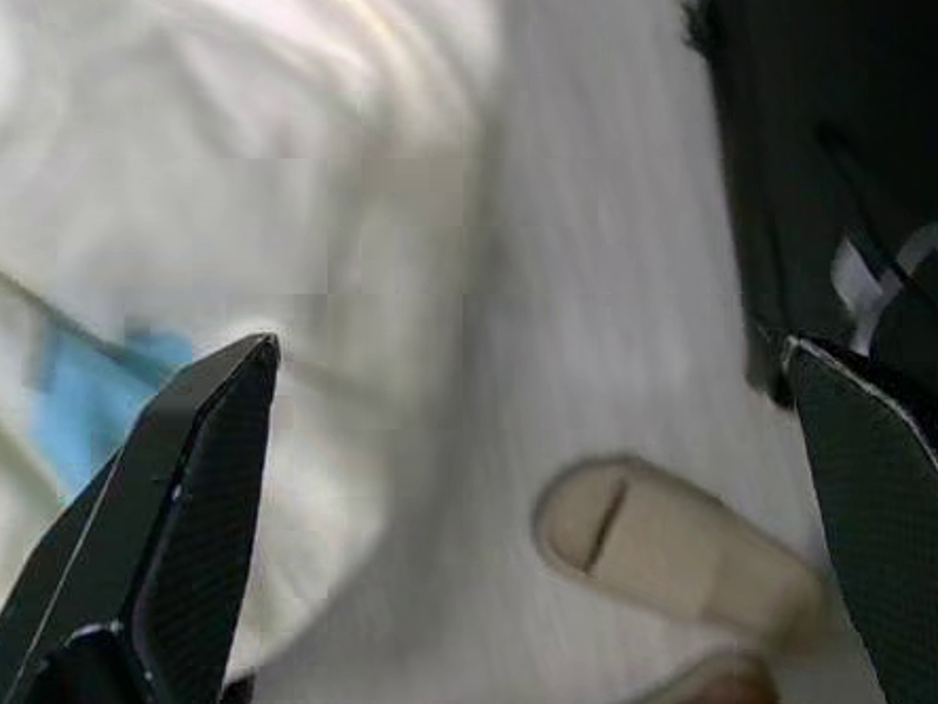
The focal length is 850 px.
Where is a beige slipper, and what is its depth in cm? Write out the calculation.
Pixel: (628, 529)
Opposite edges: (545, 492), (818, 611)
Size in the image = √((818 - 545)² + (611 - 492)²) = 298 px
Real size ≈ 26.0 cm
Depth = focal length · real size / size in the image = 850 · 26.0 / 298 = 74.2 cm
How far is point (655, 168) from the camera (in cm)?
78.2
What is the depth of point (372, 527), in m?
0.25
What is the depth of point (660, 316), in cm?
75.4
